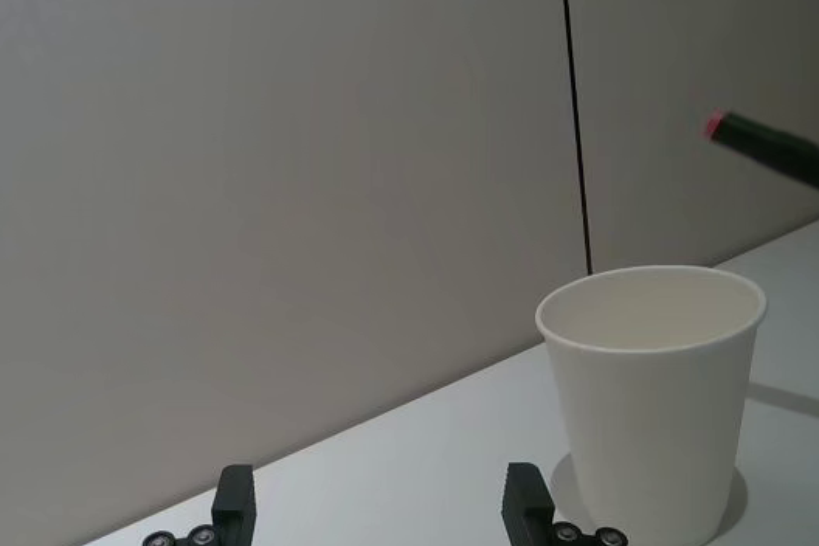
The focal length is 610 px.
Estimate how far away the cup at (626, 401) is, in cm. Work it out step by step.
Physical size ≈ 7.6 cm
Edge pixels: (557, 388), (740, 423)
Size in the image = √((740 - 557)² + (423 - 388)²) = 186 px
Depth = focal length × physical size / size in the image = 610 × 7.6 / 186 = 24.9 cm
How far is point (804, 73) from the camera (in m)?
0.52
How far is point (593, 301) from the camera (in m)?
0.30
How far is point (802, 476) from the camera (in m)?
0.30
